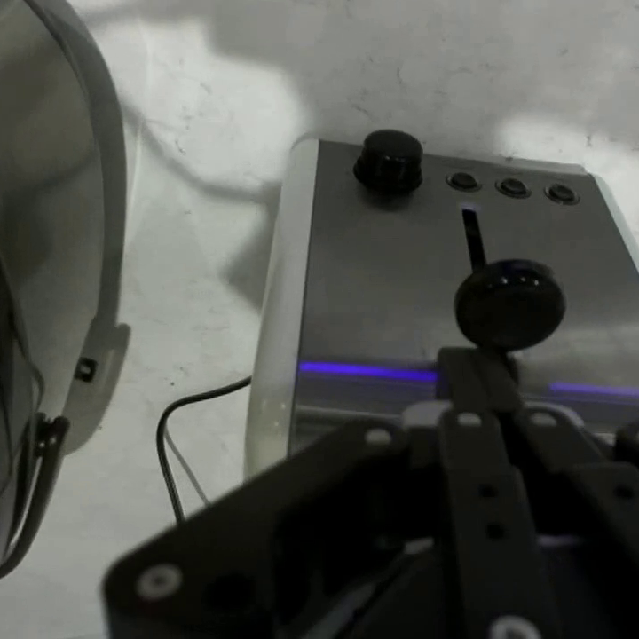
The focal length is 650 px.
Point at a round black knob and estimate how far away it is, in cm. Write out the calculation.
Position in the image: (509, 305)
Edges: (455, 319), (562, 292)
Apparent size = √((562 - 455)² + (319 - 292)²) = 110 px
True size ≈ 3.2 cm
Distance from the camera = focal length · true size / apparent size = 650 · 3.2 / 110 = 18.9 cm
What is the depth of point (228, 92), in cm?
30.7
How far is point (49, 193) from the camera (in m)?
0.233
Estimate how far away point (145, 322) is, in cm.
41.5
